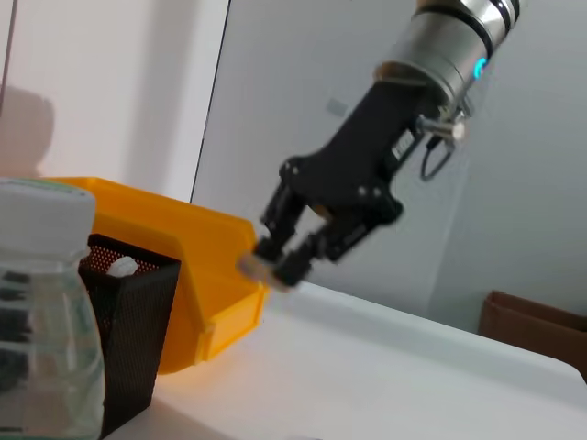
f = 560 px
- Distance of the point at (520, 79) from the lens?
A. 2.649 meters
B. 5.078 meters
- A.
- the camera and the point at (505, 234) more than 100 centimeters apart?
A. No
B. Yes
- B.
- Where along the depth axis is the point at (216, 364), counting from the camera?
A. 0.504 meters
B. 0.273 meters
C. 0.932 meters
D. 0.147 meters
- A.
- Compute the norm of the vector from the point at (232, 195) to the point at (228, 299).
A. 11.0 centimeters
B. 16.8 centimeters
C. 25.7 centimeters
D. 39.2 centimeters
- D.
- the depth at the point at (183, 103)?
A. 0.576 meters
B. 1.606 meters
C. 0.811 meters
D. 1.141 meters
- C.
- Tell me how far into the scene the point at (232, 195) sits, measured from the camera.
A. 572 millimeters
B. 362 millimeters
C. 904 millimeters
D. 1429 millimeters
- C.
